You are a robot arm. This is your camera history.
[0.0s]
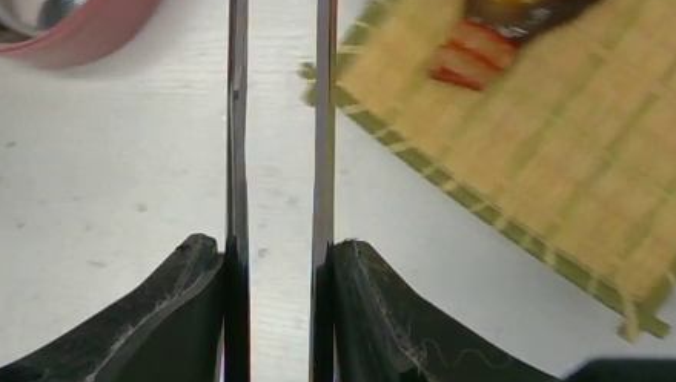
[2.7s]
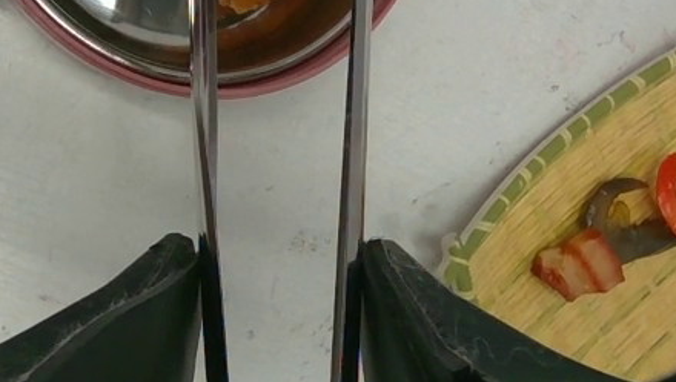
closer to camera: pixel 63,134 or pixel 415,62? pixel 63,134
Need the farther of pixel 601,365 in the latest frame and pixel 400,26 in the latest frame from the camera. pixel 601,365 in the latest frame
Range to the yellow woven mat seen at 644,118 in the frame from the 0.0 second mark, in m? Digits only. 0.352
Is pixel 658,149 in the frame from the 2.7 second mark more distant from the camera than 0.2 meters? yes
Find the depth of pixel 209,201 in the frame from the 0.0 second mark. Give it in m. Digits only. 0.387
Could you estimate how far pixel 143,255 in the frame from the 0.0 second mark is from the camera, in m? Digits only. 0.394
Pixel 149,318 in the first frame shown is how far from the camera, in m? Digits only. 0.091
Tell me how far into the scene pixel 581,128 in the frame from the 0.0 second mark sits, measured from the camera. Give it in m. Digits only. 0.356
